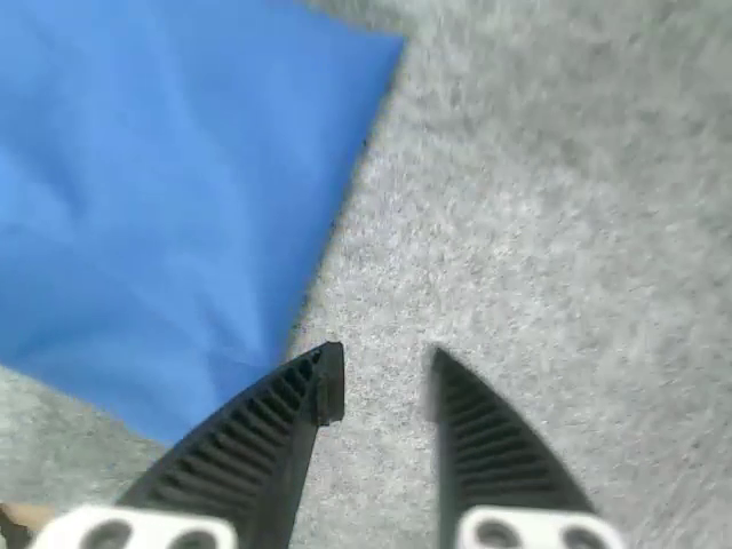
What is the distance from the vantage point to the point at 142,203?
184mm

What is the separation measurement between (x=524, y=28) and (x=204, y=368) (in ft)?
0.57

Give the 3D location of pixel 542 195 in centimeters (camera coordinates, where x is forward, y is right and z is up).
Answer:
(18.0, 5.8, 2.8)

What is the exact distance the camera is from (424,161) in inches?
6.94

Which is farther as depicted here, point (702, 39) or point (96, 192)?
point (96, 192)

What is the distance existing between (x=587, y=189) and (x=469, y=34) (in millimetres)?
66

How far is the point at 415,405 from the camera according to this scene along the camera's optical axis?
0.22 metres

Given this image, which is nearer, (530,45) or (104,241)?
(530,45)

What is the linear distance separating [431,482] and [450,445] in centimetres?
16.2

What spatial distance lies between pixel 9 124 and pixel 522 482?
192mm

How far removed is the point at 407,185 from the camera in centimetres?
18.0

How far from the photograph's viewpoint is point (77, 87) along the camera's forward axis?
16.9 centimetres

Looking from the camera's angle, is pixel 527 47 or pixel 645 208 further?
pixel 645 208

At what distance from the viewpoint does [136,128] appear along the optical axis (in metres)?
0.17

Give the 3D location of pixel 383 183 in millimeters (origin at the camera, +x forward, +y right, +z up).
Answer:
(180, 2, 32)

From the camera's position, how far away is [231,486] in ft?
0.27

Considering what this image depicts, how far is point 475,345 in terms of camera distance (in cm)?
20.8
